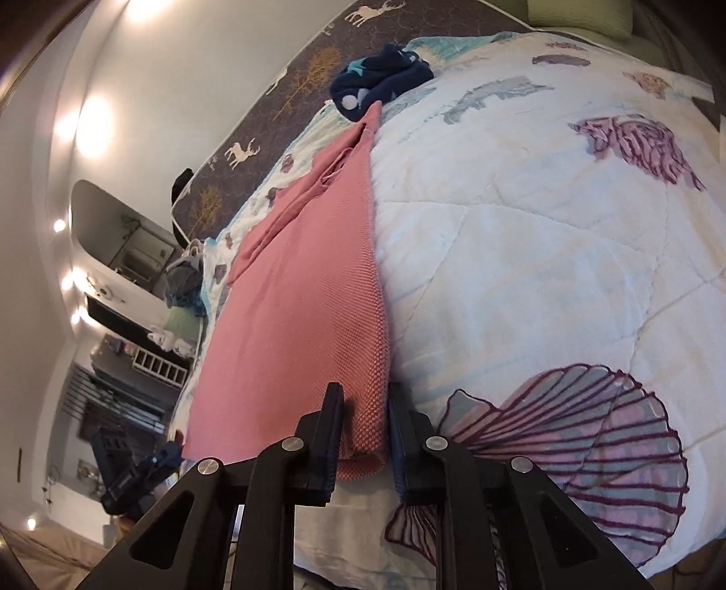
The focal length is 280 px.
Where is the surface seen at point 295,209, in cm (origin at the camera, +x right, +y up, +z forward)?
(-9.2, 14.5, 34.6)

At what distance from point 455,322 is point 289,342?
11.9 cm

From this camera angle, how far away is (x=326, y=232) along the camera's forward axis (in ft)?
0.722

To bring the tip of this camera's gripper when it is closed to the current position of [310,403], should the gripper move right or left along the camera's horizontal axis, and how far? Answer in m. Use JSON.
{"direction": "left", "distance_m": 0.029}

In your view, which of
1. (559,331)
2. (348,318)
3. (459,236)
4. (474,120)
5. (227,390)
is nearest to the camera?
(559,331)

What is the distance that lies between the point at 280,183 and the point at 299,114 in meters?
0.360

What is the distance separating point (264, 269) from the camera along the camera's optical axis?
12.77 inches

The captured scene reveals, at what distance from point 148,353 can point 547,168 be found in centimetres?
478.9

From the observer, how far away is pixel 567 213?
0.085 meters

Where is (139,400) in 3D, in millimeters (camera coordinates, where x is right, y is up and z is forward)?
(-3688, -1344, 3360)

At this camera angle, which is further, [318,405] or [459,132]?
[459,132]

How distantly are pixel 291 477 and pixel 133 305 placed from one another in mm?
3683

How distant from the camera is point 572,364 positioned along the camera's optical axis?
66 millimetres

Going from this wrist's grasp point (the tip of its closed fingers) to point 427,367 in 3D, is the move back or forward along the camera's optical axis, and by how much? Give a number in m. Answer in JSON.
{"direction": "back", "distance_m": 0.025}

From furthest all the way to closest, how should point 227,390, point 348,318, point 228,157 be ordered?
point 228,157 > point 227,390 > point 348,318

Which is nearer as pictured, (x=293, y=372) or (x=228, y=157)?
(x=293, y=372)

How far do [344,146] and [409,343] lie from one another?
321 millimetres

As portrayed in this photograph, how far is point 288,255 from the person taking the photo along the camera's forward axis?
270 mm

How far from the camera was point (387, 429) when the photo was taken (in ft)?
0.309

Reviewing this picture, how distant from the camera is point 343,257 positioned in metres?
0.178

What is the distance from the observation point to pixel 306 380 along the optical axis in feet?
0.489

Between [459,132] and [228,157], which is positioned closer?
[459,132]

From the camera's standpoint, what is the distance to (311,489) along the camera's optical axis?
0.064 m

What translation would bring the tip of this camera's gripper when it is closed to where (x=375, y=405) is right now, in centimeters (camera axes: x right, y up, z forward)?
(0.3, 0.5, -3.0)

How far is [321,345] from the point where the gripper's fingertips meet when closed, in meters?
0.040

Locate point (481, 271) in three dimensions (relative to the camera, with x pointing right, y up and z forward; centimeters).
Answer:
(4.7, 1.9, 10.5)

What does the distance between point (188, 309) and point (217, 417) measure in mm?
1341
